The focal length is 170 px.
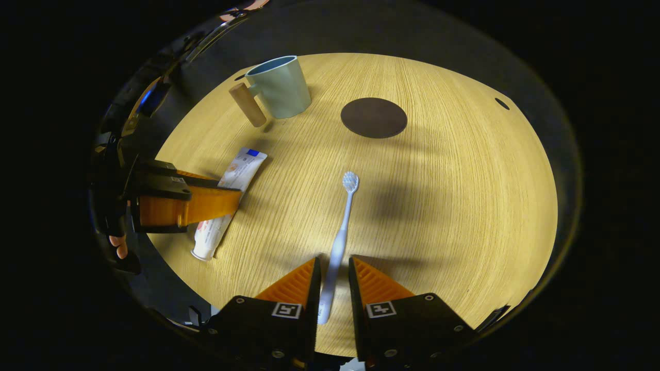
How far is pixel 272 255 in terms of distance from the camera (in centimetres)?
17.4

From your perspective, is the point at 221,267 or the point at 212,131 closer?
the point at 221,267

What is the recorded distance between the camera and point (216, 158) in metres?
0.246

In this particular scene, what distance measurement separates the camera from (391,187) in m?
0.191

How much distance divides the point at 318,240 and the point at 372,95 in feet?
0.975

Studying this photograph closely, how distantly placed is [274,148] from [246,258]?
181 mm

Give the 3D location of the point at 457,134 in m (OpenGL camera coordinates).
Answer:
(0.218, 0.111, -0.210)

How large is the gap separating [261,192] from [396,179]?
0.574ft

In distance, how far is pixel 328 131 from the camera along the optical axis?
23.0cm

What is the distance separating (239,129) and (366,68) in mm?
361

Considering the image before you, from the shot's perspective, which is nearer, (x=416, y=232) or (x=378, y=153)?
(x=416, y=232)

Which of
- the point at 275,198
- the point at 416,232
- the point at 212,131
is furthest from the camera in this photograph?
the point at 212,131

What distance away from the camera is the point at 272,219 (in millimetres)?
190

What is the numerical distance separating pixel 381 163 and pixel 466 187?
0.135 metres

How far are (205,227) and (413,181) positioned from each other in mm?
281

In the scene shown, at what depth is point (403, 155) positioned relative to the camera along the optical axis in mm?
204

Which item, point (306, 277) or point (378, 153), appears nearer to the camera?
point (306, 277)

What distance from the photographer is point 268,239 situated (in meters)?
0.181

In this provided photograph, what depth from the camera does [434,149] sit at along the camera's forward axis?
0.203 metres

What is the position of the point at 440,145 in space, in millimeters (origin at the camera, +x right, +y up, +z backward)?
(166, 79, -205)

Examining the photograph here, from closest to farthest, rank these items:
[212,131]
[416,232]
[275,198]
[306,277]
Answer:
[306,277], [416,232], [275,198], [212,131]

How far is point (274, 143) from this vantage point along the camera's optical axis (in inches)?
9.23

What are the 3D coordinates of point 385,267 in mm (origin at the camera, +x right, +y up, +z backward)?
(59, -99, -160)
